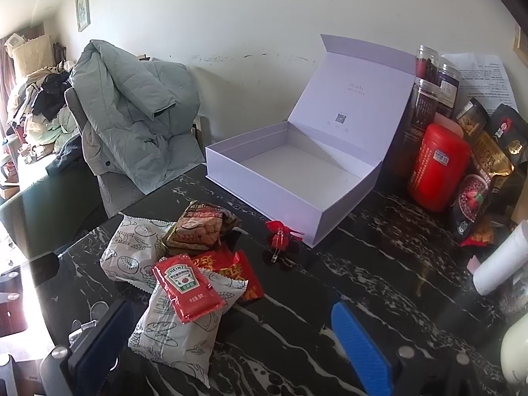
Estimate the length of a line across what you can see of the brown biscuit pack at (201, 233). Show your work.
Real size ≈ 5.3 cm
Edge pixels: (181, 215), (214, 246)
Size in the image = √((214 − 181)² + (246 − 215)²) = 45 px
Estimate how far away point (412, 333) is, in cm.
19.4
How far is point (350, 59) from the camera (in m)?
0.379
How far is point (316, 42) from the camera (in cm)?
47.2
